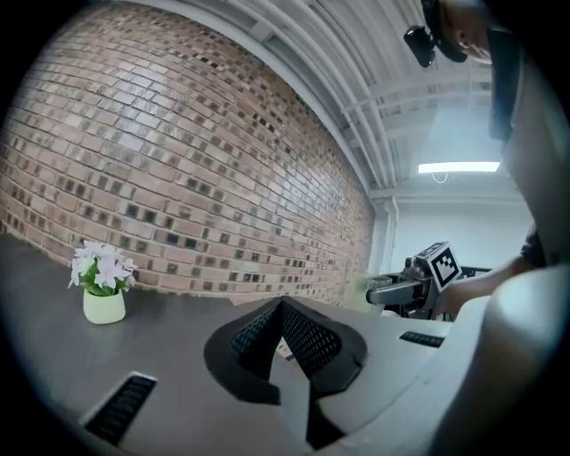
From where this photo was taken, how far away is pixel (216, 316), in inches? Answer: 16.6 inches.
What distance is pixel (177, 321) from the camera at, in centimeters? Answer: 30.2 centimeters.
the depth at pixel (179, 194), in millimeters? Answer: 457 millimeters.
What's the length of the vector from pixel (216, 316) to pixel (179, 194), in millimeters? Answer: 504 millimeters.
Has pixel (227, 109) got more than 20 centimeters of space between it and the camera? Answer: Yes.
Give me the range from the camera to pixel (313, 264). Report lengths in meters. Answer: 1.110 meters.
